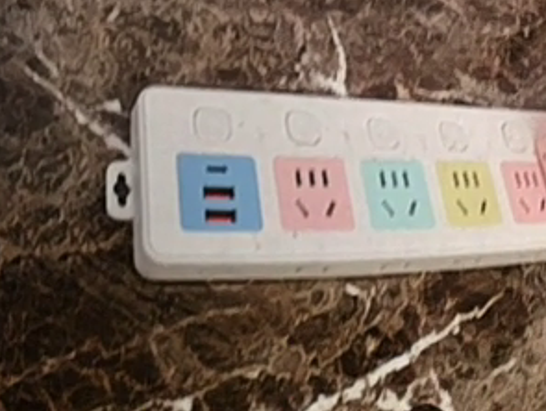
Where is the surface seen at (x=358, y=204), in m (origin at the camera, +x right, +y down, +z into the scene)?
(0.037, 0.000, 0.276)

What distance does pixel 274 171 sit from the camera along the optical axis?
26.8 cm

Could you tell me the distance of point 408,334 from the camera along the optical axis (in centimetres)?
29.5

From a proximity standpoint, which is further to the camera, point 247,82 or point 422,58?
point 422,58

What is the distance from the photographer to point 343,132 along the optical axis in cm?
28.8

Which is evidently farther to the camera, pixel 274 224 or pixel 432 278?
pixel 432 278

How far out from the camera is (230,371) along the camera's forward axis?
0.261 meters

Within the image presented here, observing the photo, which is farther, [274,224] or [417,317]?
[417,317]

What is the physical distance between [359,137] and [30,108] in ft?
0.499

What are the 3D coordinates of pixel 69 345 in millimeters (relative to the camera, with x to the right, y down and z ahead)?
(-79, 57, 241)

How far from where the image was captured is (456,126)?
31.4 centimetres

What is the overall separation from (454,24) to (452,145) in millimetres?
122

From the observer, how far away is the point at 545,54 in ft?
1.355

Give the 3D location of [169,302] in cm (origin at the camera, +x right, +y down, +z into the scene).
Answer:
(-4.2, 4.1, 26.2)

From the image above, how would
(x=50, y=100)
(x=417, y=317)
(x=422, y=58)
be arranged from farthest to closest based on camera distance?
(x=422, y=58)
(x=417, y=317)
(x=50, y=100)

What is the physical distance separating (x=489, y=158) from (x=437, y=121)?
33mm

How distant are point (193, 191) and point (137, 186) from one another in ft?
0.073

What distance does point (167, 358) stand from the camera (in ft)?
0.831

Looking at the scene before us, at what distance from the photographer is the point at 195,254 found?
243 mm

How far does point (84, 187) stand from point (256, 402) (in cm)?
11.8

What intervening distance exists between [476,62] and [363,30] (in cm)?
8.1

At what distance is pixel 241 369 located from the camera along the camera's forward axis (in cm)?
26.2

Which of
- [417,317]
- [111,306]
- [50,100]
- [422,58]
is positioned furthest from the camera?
[422,58]
